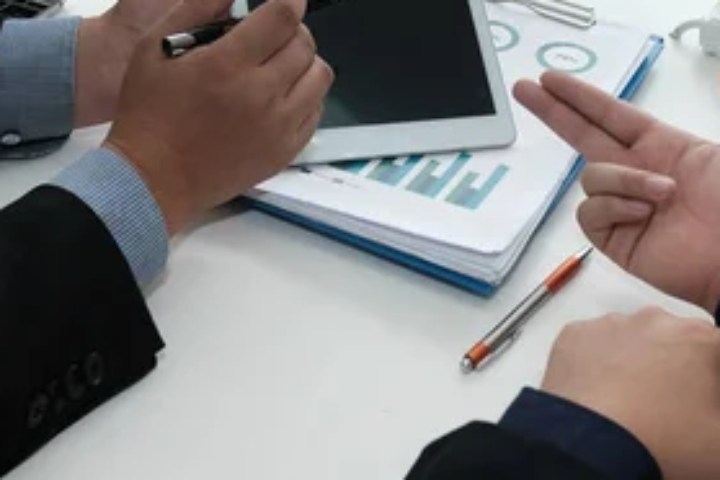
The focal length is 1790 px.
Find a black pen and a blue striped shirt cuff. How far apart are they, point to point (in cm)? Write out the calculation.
Black pen: at (230, 24), depth: about 100.4 cm
Blue striped shirt cuff: at (32, 89), depth: about 103.6 cm
Offset across the image: about 12.5 cm
Depth offset = 103.6 - 100.4 = 3.2 cm
Straight-line distance = sqrt(offset across the image^2 + depth offset^2) = sqrt(12.5^2 + 3.2^2) = 12.9 cm
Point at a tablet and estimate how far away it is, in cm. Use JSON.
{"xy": [390, 6], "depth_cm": 108.9}
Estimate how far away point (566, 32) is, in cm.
117.5
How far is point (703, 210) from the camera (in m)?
0.948
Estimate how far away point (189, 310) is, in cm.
93.1
